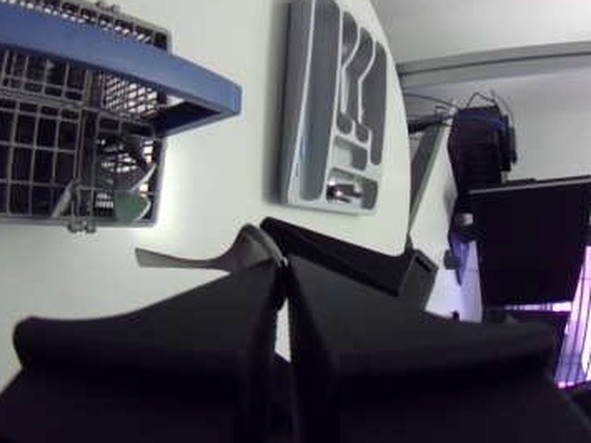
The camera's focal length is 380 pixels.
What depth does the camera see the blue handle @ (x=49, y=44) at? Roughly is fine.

10 centimetres

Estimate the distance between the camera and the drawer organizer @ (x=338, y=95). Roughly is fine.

64 centimetres

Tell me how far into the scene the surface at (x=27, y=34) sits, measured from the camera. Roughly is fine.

9 centimetres

